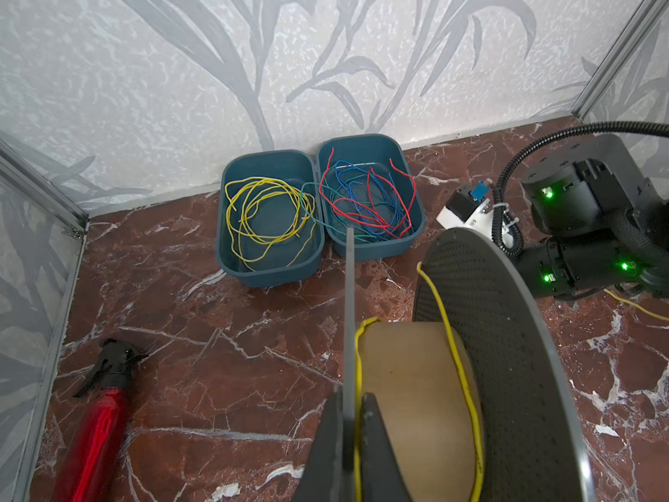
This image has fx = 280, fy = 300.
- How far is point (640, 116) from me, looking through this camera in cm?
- Somewhere near 59.7cm.
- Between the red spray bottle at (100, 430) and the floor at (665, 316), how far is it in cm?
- approx 81.5cm
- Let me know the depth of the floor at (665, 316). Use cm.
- Somewhere near 41.6cm.
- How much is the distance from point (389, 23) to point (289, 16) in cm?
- The distance is about 16.7cm.
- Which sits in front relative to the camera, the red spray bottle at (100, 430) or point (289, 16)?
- It's the red spray bottle at (100, 430).
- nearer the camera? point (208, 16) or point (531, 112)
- Point (208, 16), it seems.
